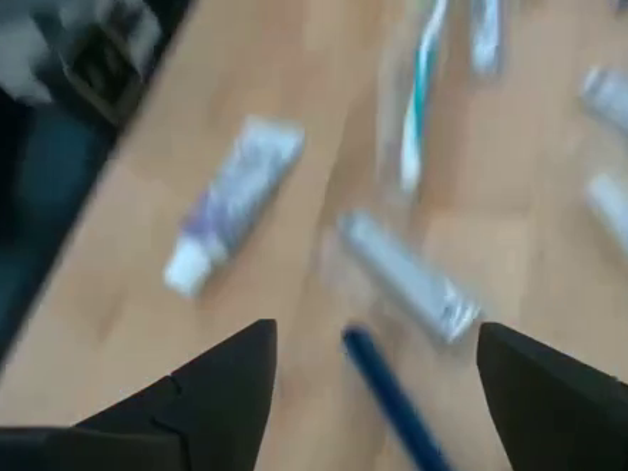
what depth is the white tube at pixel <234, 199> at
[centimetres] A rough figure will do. 21 cm.
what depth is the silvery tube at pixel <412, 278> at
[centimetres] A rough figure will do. 18 cm.
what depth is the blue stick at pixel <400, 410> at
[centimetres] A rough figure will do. 16 cm.
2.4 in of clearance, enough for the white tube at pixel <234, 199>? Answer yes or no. Yes.
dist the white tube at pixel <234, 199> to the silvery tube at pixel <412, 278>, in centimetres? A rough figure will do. 9 cm.
